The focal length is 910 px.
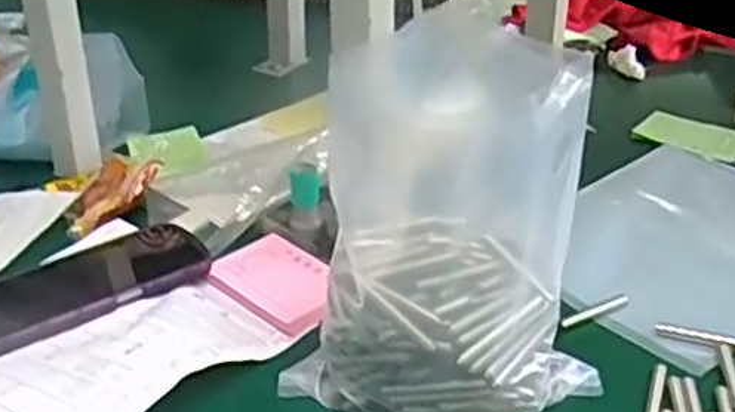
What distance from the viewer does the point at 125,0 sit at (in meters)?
1.39

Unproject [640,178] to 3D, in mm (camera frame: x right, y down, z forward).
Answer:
(234, -23, 778)

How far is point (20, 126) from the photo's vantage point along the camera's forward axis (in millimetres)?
776

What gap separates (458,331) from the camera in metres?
0.48

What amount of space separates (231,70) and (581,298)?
71.3cm

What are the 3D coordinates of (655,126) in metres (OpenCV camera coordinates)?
(0.278, -0.076, 0.878)

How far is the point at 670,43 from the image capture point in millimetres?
1052

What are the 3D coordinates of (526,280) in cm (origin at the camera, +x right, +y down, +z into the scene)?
(8.9, 4.2, 50.4)

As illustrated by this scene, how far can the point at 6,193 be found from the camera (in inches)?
31.16

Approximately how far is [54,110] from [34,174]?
3.13 inches

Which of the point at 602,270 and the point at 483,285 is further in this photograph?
the point at 602,270

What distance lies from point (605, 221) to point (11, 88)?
1.691 ft

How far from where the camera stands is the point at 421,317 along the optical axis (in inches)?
19.12

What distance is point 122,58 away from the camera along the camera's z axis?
2.762 feet

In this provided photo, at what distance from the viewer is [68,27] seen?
2.464 ft

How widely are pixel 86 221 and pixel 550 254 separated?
1.238 feet

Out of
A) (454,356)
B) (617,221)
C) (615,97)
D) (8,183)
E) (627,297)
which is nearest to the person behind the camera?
(454,356)

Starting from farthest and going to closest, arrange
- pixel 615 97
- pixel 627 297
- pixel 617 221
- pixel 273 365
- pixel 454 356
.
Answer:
1. pixel 615 97
2. pixel 617 221
3. pixel 627 297
4. pixel 273 365
5. pixel 454 356

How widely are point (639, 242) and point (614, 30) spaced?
1.594 ft

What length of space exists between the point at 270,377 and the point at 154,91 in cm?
60.9

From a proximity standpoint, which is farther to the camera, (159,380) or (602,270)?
(602,270)

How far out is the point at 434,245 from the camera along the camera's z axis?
0.52m

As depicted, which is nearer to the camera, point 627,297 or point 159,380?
point 159,380
